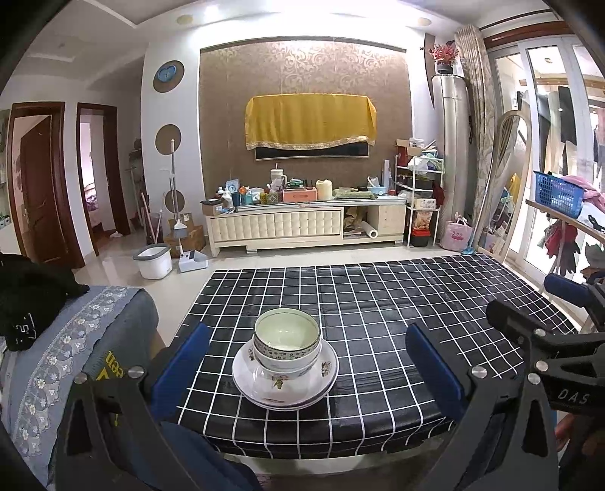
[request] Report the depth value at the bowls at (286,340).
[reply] roughly 0.3 m
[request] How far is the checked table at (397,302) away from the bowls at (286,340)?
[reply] roughly 0.4 m
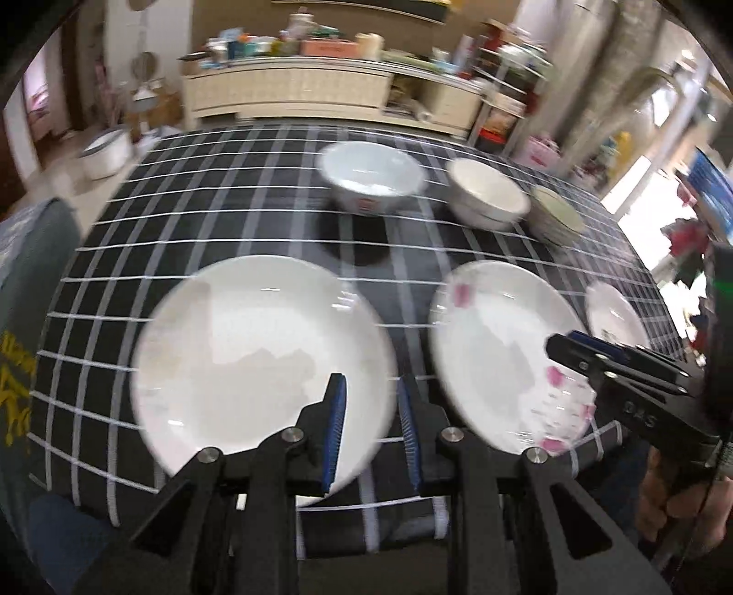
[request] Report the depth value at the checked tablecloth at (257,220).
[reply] roughly 0.3 m
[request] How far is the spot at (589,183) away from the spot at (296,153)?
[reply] roughly 2.7 m
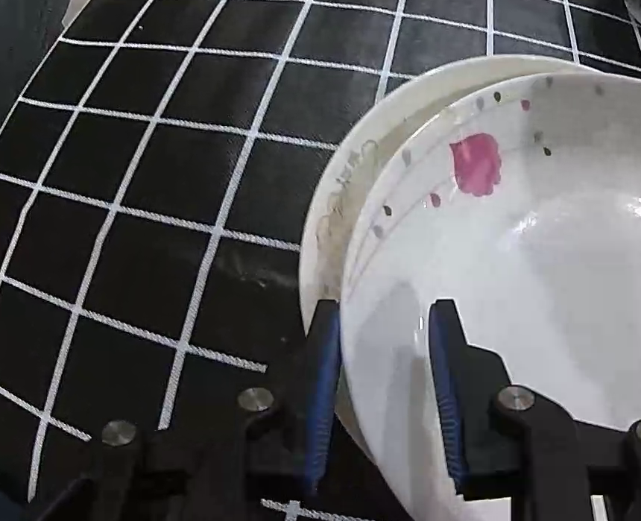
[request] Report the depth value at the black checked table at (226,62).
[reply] roughly 0.2 m
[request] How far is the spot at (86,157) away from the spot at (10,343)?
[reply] roughly 0.1 m
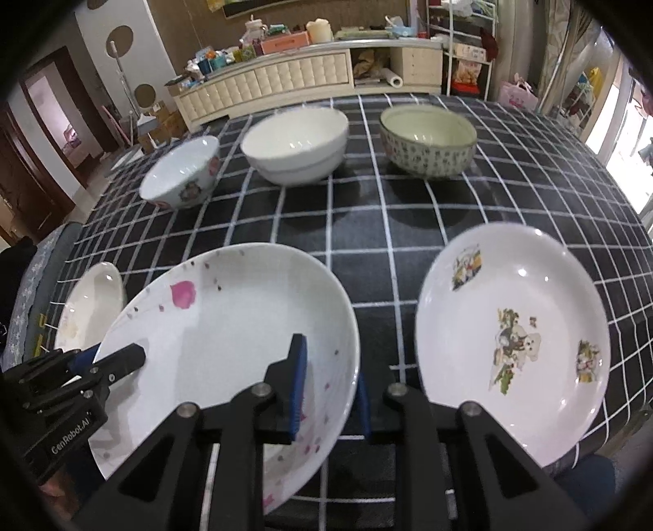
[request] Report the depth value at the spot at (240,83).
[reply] roughly 1.1 m
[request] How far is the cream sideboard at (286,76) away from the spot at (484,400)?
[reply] roughly 1.7 m
